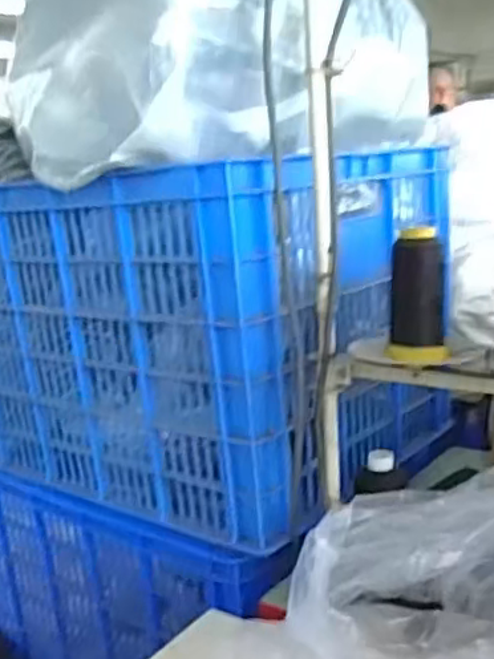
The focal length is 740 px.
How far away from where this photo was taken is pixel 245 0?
2.339 ft

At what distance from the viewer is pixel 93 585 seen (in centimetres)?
109.2

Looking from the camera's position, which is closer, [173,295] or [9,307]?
[173,295]

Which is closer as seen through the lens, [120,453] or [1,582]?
[120,453]

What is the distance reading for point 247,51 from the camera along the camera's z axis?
695 mm

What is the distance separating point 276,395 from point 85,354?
0.916 feet

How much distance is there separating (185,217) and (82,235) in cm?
17.3

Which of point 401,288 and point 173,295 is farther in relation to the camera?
point 173,295

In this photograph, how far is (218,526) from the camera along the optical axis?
85.6cm

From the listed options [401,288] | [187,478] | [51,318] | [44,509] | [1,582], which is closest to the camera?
[401,288]

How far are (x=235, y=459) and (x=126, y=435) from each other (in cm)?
19.9

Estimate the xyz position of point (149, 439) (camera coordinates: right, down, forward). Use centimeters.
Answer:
(-11.9, 13.4, 90.3)

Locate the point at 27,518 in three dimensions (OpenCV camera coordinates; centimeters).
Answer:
(-34.7, 29.9, 116.8)

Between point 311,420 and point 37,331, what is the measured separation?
41.7 centimetres

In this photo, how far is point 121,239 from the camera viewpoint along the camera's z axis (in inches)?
32.91

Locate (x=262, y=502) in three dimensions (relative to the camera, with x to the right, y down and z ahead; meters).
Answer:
(0.017, 0.190, 0.800)

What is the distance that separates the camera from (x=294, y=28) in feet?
2.40

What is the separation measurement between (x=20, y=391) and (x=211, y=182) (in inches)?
20.09

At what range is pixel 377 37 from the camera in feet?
2.66

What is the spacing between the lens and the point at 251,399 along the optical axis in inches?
30.20

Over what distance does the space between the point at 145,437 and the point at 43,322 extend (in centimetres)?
21.8

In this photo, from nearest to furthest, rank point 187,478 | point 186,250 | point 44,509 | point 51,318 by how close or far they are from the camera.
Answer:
point 186,250 → point 187,478 → point 51,318 → point 44,509

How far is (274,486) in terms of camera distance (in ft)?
2.64
